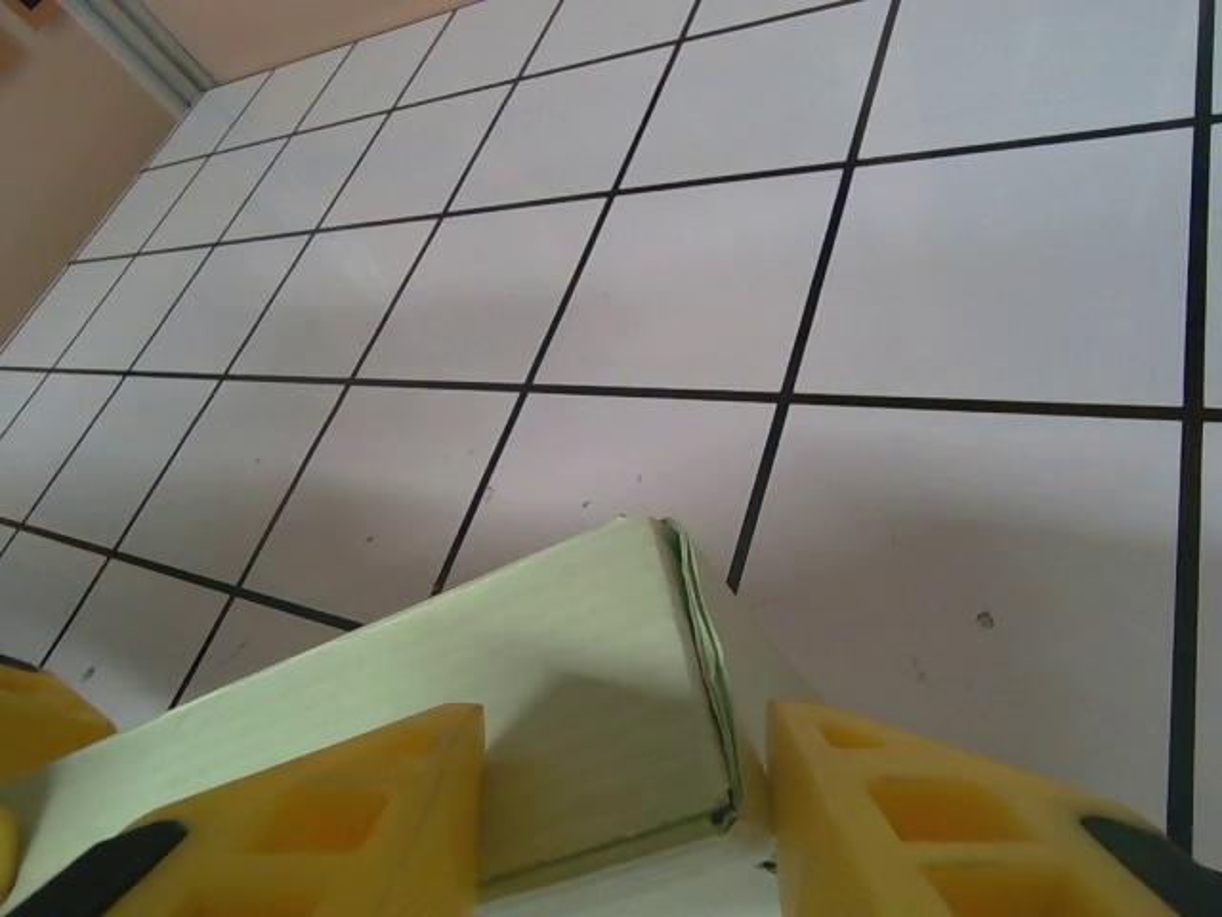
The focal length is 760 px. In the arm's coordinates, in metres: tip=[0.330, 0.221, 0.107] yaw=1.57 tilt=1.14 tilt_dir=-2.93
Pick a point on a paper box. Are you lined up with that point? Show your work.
Paper box: at (621, 677)
Spot straight below the gripper: (627, 745)
Offset right in the picture ≈ 0.001 m
Offset up in the picture ≈ 0.006 m
Picture right, in the arm's axes = (cos(yaw), sin(yaw)) = (cos(1.57), sin(1.57)) = (0.001, 1.000)
Picture up, in the arm's axes = (-sin(yaw), cos(yaw)) = (-1.000, 0.001)
Move = offset right · picture right + offset up · picture up = 0.001 · (0.001, 1.000) + 0.006 · (-1.000, 0.001) = (-0.006, 0.001) m
New position = tip + move = (0.330, 0.221) + (-0.006, 0.001) = (0.324, 0.222) m
Distance to move = √((-0.006)² + 0.001²) = 0.006 m
Lined up (within 0.02 m)? 0.006 < 0.02, so yes
